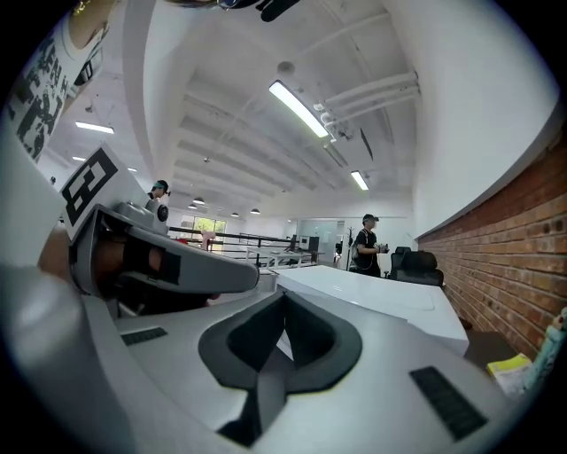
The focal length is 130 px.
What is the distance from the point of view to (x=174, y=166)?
3.934 meters

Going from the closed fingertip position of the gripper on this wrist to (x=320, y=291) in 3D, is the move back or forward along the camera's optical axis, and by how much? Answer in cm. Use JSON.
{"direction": "forward", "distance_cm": 16.4}

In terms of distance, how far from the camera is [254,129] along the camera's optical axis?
2688mm

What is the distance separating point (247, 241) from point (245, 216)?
135.5 centimetres

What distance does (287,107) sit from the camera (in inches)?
79.52

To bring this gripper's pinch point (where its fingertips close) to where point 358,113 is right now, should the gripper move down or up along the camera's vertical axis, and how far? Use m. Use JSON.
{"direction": "up", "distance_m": 1.530}

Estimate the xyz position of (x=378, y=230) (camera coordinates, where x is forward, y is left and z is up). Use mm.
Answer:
(4109, -3247, -184)

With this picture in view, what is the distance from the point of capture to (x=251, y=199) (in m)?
5.820

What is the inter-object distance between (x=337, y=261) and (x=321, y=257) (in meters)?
0.619

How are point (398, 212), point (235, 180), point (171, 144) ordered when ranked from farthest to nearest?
point (235, 180) > point (398, 212) > point (171, 144)

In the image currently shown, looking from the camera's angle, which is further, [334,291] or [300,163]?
[300,163]

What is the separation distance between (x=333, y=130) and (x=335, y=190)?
363.0 cm

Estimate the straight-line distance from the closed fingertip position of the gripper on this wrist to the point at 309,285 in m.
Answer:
0.218

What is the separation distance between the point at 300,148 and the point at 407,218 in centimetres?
395.9

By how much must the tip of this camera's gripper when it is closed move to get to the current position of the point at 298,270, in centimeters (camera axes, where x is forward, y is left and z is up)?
(31.1, -4.8, -9.3)

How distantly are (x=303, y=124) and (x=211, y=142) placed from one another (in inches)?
100.46

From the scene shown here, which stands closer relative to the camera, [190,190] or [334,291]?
[334,291]

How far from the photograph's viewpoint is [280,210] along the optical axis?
5798 mm

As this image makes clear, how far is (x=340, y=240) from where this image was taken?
15.942ft

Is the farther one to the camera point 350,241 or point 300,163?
point 350,241

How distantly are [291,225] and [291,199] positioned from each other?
1.237m

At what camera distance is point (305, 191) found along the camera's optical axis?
5.701 m

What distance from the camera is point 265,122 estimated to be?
2465 mm

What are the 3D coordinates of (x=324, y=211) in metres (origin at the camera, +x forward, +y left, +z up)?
(5.244, -1.578, 0.574)

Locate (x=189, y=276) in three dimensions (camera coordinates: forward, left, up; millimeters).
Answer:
(75, 65, -34)

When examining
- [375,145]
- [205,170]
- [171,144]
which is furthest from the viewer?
[205,170]

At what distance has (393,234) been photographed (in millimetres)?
3711
